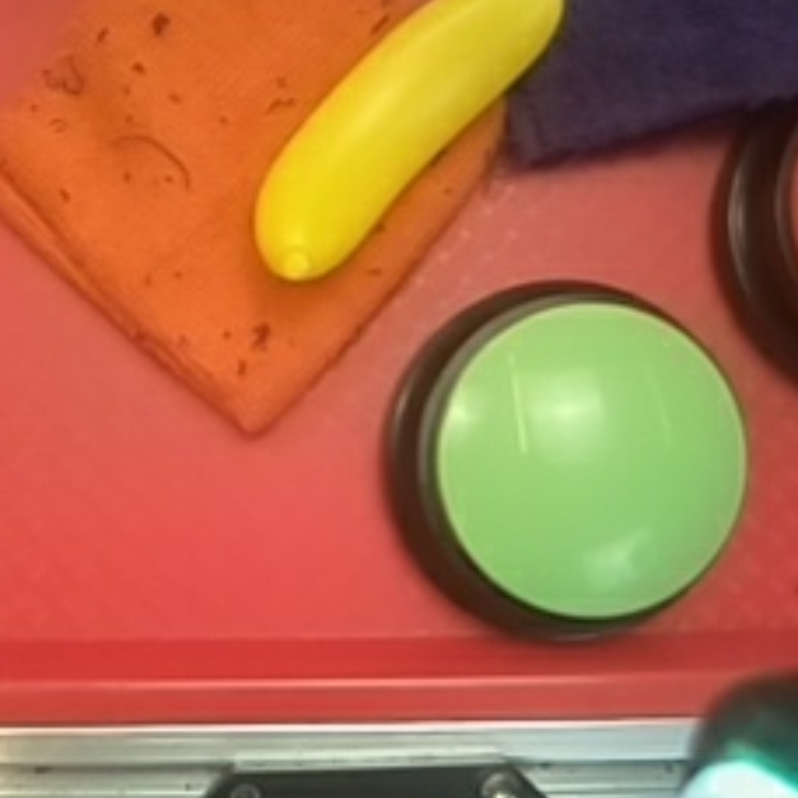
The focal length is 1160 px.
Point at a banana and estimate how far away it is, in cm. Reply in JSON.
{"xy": [404, 124], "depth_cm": 25.4}
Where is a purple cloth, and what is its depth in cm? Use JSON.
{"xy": [691, 36], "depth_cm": 27.2}
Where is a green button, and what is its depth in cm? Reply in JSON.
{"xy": [572, 453], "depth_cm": 25.3}
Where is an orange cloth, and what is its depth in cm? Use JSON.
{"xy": [169, 173], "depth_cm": 27.0}
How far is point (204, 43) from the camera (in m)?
0.268
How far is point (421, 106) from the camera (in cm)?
25.4
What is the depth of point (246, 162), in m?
0.272
